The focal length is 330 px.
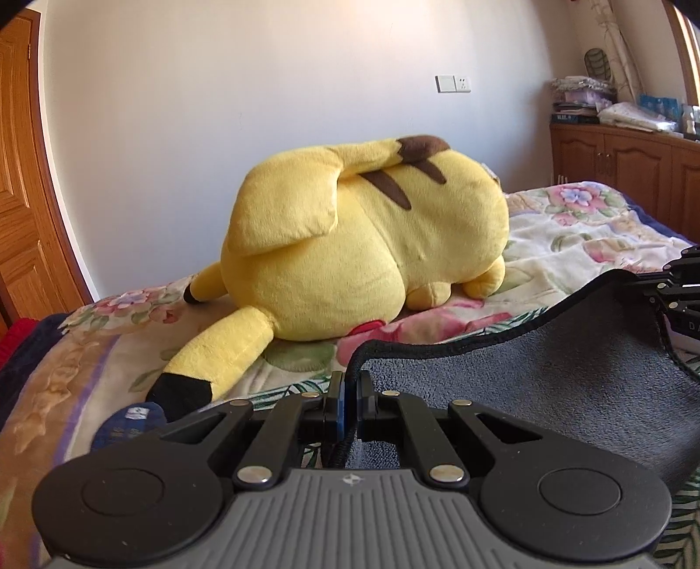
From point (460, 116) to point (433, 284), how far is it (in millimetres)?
1257

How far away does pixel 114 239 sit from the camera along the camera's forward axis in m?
1.188

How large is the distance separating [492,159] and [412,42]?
0.678 meters

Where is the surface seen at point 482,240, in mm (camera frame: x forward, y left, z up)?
(380, -161, 80)

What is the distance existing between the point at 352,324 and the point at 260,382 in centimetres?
11.8

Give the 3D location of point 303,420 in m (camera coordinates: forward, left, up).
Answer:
(0.092, 0.015, -0.035)

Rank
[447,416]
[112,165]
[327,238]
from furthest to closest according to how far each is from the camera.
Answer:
[112,165], [327,238], [447,416]

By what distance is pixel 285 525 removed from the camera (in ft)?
0.149

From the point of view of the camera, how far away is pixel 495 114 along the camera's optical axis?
4.130ft

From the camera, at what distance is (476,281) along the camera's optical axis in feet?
1.390

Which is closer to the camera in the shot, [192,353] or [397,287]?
[192,353]

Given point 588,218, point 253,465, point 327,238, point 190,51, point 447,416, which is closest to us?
point 253,465

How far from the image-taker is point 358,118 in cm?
119.9

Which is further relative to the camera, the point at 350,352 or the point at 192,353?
the point at 350,352

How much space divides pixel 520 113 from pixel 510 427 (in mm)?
1735

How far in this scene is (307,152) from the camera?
344mm

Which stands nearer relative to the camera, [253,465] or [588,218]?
[253,465]

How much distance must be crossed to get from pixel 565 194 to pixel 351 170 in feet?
2.125

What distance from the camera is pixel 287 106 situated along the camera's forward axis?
3.680ft

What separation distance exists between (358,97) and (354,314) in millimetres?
1176

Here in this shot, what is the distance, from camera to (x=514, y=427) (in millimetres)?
77

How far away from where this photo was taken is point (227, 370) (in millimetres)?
293

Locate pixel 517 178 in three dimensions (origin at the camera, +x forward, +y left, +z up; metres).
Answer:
(1.423, -0.835, 0.636)
